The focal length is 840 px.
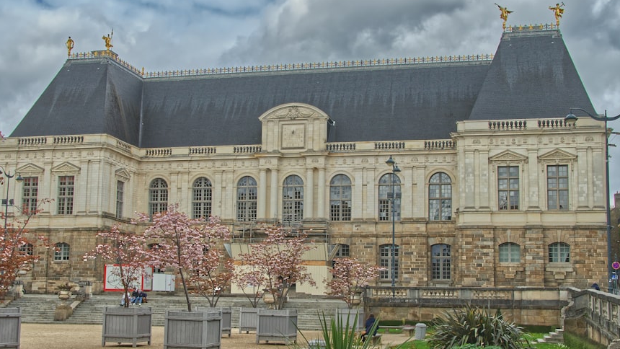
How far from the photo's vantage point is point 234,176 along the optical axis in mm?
52423

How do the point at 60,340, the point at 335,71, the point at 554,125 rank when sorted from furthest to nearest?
the point at 335,71 > the point at 554,125 > the point at 60,340

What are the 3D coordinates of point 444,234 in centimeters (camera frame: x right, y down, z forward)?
(781, 349, 4874)

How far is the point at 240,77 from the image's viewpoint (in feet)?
187

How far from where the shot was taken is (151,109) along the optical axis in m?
56.9

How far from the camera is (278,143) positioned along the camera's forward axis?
51.3 metres

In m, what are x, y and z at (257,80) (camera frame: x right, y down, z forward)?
(-3.51, -6.31, 56.57)

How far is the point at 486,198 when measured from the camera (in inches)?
1803

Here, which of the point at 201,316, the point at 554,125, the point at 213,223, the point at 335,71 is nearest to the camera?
the point at 201,316

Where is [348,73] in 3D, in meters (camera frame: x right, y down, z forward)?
(2.53, -6.60, 55.23)

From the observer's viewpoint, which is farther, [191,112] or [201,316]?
[191,112]

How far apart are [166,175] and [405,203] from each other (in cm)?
1534

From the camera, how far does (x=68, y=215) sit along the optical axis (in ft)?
165

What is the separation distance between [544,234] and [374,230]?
390 inches

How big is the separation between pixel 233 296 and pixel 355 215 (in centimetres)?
1002

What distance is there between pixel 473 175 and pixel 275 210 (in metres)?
12.3

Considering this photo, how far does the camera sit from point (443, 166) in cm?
4950

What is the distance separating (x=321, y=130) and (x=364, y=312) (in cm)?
1839

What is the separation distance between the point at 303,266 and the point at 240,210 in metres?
10.9

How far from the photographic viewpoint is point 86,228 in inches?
1951

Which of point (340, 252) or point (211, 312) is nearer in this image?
point (211, 312)

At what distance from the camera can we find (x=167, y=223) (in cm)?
2703

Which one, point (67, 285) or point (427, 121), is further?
point (427, 121)
